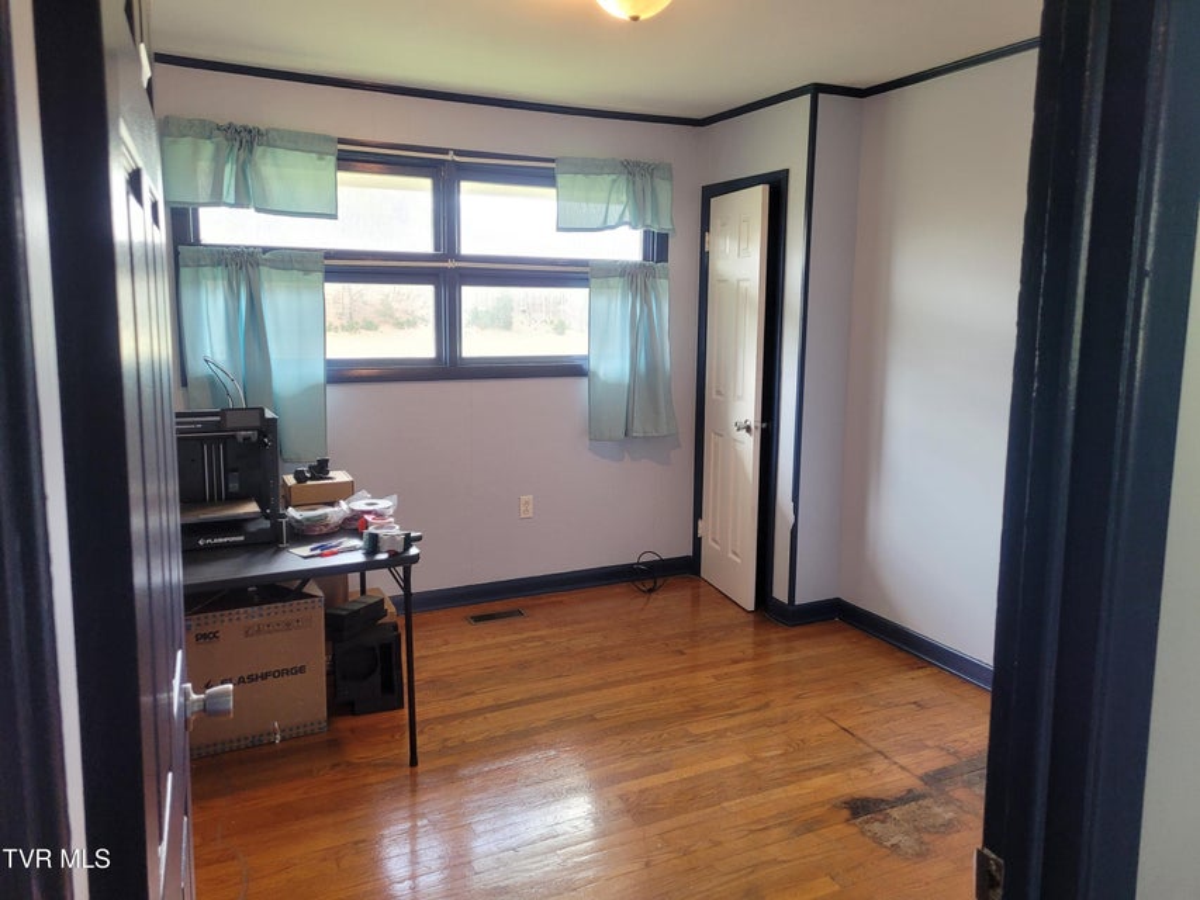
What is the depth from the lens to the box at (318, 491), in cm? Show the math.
Edges: (282, 491), (355, 485)
True size parallel to the image plane ≈ 27.6 cm
Apparent size = sqrt((355 - 282)^2 + (491 - 485)^2) = 73 px
Focal length ≈ 900 px
Distance = focal length * true size / apparent size = 900 * 27.6 / 73 = 340.3 cm
